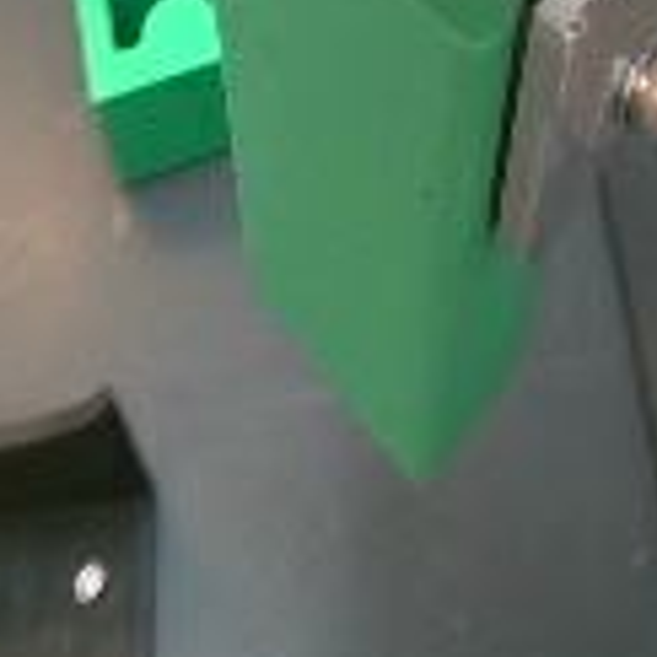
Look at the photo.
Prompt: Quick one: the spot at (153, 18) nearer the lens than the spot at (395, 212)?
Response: nope

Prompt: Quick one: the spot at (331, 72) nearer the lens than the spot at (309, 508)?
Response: yep

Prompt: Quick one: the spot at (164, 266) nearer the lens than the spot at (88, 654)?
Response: nope

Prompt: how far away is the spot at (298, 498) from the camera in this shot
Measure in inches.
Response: 13.8 in

